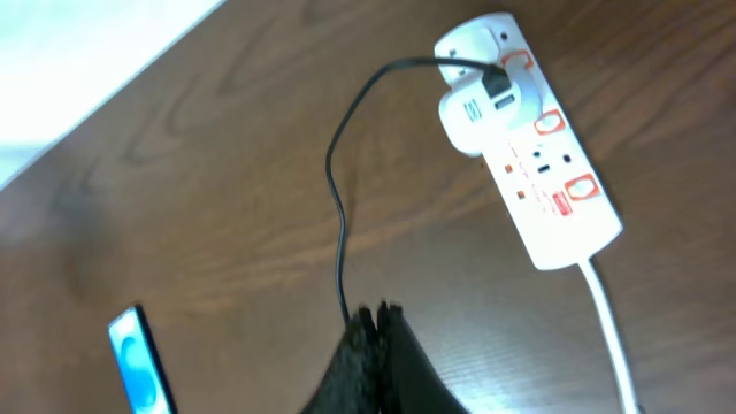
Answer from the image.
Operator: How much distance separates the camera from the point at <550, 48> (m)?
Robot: About 0.301 m.
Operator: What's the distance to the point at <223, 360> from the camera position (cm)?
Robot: Somewhere near 44.0 cm.
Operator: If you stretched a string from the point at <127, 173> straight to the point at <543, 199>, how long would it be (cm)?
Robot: Roughly 53.3 cm in a straight line.
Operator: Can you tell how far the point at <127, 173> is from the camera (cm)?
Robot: 52.5 cm.
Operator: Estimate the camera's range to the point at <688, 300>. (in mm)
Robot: It's roughly 259 mm from the lens.
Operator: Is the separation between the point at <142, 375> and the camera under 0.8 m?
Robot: yes
